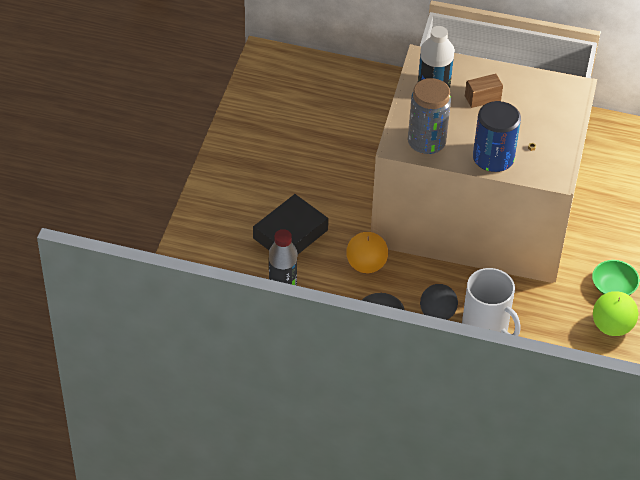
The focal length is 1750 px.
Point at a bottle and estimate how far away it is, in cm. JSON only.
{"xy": [283, 259], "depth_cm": 311.0}
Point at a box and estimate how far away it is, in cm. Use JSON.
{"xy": [293, 221], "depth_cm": 327.0}
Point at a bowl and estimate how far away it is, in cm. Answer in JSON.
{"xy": [615, 277], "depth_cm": 324.4}
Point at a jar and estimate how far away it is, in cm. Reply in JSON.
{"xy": [429, 116], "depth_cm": 301.9}
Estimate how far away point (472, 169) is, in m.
3.079
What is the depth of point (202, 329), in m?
2.650
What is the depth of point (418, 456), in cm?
275.5
